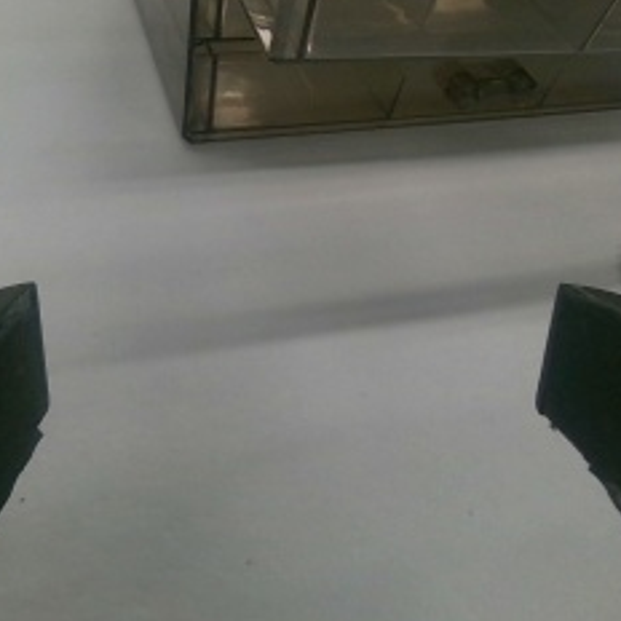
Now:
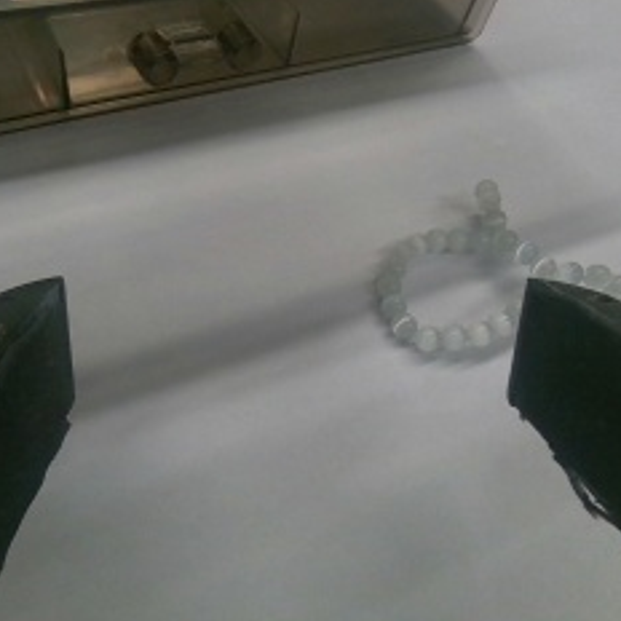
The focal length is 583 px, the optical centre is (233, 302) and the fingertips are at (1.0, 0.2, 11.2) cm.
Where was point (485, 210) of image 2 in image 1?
out of view
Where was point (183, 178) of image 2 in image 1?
[471, 177]
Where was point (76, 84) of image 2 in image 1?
[401, 102]
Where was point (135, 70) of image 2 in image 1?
[446, 97]
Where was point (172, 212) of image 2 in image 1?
[468, 200]
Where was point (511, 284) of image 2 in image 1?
out of view
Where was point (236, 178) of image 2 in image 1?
[509, 182]
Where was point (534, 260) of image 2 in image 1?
out of view
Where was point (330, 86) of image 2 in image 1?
[569, 125]
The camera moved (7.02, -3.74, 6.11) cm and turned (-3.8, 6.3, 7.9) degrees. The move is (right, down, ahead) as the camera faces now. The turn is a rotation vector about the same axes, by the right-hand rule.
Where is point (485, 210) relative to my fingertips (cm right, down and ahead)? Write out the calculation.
In image 1: out of view, so can't triangulate
Depth by eye ≈ 15.5 cm
Right of the camera = (x - centre x) · depth / focal length = (485 - 233) · 15.5 / 583 = 6.7 cm
Down from the camera = (y - centre y) · depth / focal length = (210 - 302) · 15.5 / 583 = -2.4 cm
From the fingertips = (right, down, depth) - fingertips = (6.7, -2.4, 15.5) - (1.0, 0.2, 11.2) = (5.7, -2.6, 4.3) cm
Would the fingertips close on that exact spot? no
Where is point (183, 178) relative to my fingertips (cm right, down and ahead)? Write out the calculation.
In image 1: (471, 177)
Lens distortion: small
Without the rotation = (471, 177) rotated by (3.8, -6.3, -7.9) degrees = (381, 114)
Shift in x = 381 - 183 = 198 px
Pixels from centre = 381 - 233 = 148 px
Depth = (focal length · move right - pixels from centre · move ahead) / shift = (583 · 7.02 - 148 · 6.11) / 198 = (4092.66 - 904.28) / 198 = 3188.38 / 198 = 16.1 cm
Right of the camera = (x - centre x) · depth / focal length = (183 - 233) · 16.1 / 583 = -1.4 cm
Down from the camera = (y - centre y) · depth / focal length = (178 - 302) · 16.1 / 583 = -3.4 cm
From the fingertips = (right, down, depth) - fingertips = (-1.4, -3.4, 16.1) - (1.0, 0.2, 11.2) = (-2.4, -3.6, 4.9) cm
Would the fingertips close on that exact spot? no
